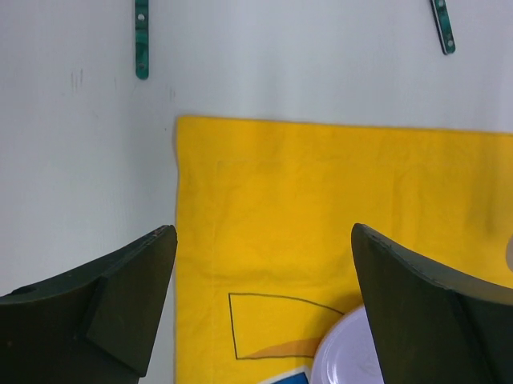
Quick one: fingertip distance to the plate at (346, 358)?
About 0.336 m.
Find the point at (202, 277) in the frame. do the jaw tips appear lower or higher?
Higher.
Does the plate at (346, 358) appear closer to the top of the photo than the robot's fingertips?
No.
